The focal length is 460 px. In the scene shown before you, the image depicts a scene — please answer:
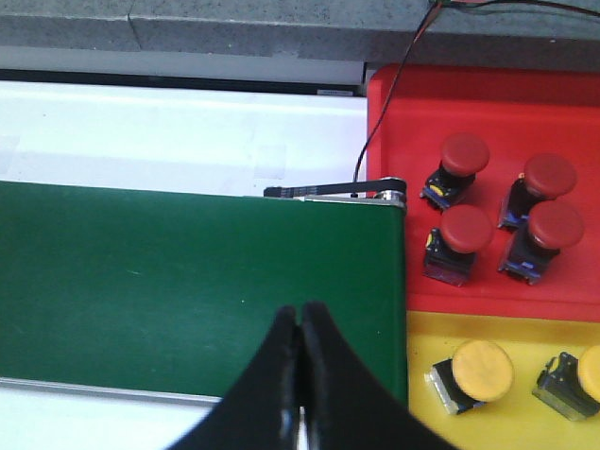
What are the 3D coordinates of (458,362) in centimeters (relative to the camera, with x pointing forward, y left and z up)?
(29.5, -10.0, -8.7)

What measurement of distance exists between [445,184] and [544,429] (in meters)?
0.198

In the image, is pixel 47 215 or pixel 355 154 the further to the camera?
pixel 355 154

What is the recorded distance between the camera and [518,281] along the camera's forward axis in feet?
1.289

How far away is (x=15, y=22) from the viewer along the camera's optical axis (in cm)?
44.6

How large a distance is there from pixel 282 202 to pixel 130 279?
12.6 centimetres

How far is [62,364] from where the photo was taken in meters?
0.314

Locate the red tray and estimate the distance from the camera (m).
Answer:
[418,204], 0.434 m

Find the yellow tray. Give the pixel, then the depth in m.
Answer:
[426,337], 0.377 m

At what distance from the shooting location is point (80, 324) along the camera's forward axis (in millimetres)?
327

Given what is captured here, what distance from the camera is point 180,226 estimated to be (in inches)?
14.13

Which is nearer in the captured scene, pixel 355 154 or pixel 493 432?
pixel 493 432

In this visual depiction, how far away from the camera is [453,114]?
48.2cm

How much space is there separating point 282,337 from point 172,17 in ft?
1.349

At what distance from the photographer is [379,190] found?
0.365m

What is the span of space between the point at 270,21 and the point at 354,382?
0.402 metres

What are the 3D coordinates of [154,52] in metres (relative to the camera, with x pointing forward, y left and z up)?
(0.486, 0.153, 0.181)

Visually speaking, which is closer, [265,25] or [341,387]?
[341,387]

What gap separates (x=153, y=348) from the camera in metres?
0.317
